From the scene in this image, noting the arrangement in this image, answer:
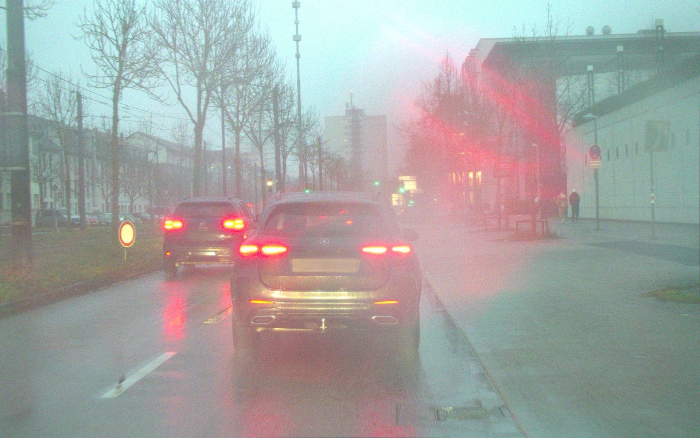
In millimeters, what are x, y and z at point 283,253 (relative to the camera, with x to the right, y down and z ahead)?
(-587, 350, 11451)

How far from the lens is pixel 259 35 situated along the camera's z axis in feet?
150

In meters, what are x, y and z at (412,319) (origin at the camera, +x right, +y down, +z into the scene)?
(0.59, 0.95, 11.39)

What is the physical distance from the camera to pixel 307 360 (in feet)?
37.4

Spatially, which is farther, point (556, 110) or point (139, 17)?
point (556, 110)

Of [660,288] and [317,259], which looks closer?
[317,259]

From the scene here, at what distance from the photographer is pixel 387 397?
1131 centimetres

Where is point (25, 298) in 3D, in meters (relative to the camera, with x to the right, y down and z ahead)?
(-4.63, 1.20, 17.96)

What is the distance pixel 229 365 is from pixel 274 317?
1.92ft

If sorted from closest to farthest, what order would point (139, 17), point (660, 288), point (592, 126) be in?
point (660, 288) < point (139, 17) < point (592, 126)

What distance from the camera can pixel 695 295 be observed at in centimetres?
1698

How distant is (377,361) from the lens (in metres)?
11.4

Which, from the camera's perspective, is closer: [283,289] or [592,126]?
[283,289]

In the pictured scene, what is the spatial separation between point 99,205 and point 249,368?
1760cm

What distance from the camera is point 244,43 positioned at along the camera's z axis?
42040mm

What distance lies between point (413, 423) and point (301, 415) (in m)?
1.01

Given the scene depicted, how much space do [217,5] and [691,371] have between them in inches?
1358

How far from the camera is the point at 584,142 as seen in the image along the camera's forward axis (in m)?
49.0

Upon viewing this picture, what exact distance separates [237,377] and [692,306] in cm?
728

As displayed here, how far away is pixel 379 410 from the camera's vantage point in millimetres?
11285

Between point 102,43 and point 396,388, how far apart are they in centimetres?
2228

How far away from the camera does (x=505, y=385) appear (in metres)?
10.2

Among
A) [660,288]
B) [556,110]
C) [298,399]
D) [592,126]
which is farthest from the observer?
[592,126]
